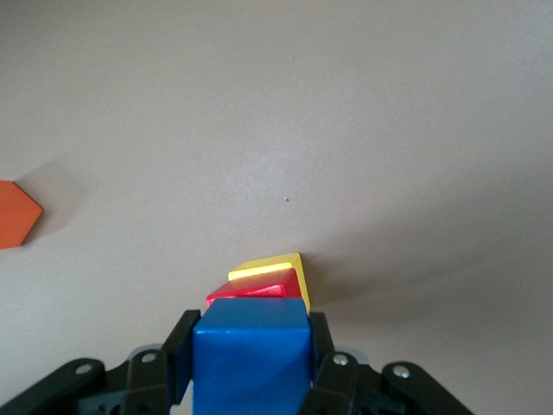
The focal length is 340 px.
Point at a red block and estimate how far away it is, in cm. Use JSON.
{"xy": [279, 284], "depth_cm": 18.8}
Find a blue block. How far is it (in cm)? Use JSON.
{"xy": [251, 341], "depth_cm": 13.6}
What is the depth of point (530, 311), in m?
0.254
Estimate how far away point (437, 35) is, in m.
0.262
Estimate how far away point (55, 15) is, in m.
0.328
